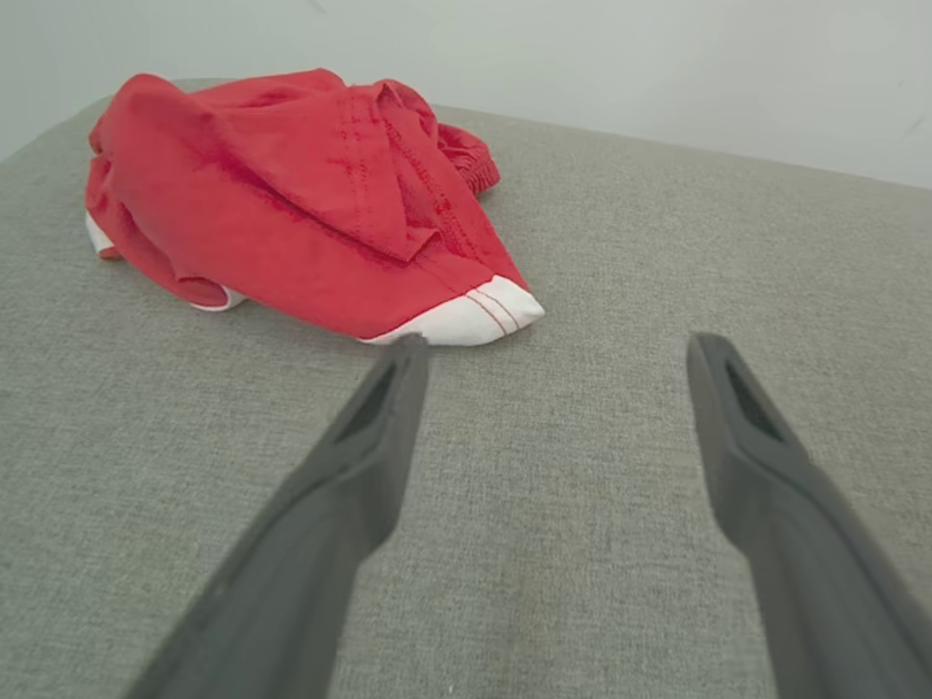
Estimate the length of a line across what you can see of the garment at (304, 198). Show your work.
True size: about 16.3 cm
Opposite edges: (91, 166), (493, 228)
Size in pixels = sqrt((493 - 91)^2 + (228 - 166)^2) = 407 px
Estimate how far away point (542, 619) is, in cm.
18.1
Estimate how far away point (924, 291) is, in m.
0.32
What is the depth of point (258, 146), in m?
0.24
